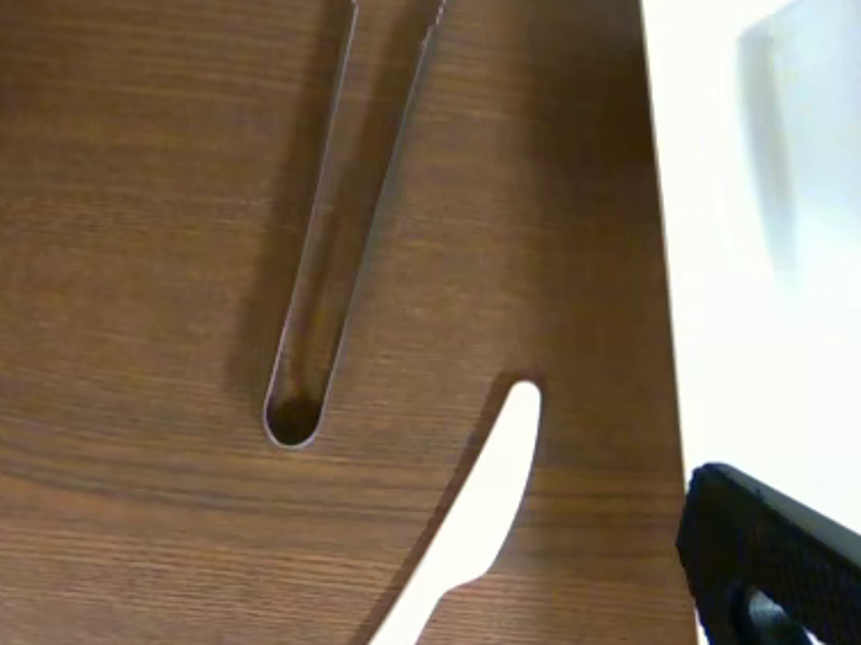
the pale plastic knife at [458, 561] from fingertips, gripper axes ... right 45 mm; down 152 mm; forward 123 mm
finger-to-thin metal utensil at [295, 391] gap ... 194 mm
